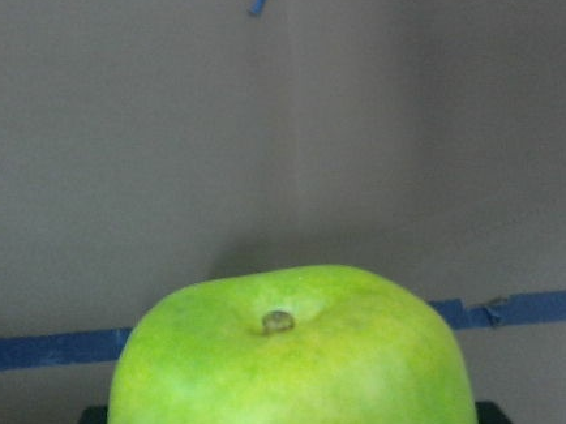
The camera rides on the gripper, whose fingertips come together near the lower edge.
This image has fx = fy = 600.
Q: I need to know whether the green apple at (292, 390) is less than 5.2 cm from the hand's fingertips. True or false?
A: true
